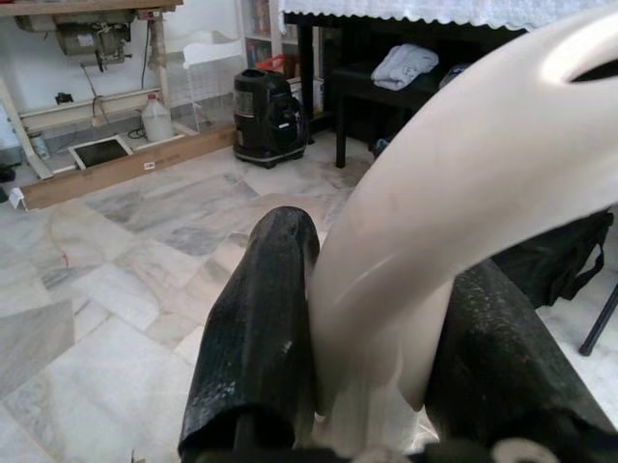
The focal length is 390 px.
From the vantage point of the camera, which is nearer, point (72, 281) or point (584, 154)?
point (584, 154)

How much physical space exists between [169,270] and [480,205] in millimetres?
1271

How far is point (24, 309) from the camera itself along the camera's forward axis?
1.109 m

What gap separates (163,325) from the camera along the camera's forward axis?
105.4 cm

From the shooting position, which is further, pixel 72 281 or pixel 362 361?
pixel 72 281

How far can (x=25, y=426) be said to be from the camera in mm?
838

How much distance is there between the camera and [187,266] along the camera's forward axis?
1.257 meters

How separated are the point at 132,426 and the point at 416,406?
0.946 m

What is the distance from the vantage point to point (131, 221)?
1.486 m

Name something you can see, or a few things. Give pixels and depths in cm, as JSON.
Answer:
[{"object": "handle", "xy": [454, 194], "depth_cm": 7.6}]

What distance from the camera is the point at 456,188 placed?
0.076 meters

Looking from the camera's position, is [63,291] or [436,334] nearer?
[436,334]

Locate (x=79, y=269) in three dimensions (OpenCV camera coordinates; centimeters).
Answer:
(-74.6, 14.7, 125.3)

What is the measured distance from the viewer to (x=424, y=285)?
86 mm

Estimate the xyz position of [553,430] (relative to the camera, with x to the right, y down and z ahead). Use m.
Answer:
(0.051, 0.042, 0.078)

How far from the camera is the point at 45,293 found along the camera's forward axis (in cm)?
116.3

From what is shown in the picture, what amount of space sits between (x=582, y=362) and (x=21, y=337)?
56.69 inches

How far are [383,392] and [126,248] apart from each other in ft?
4.692
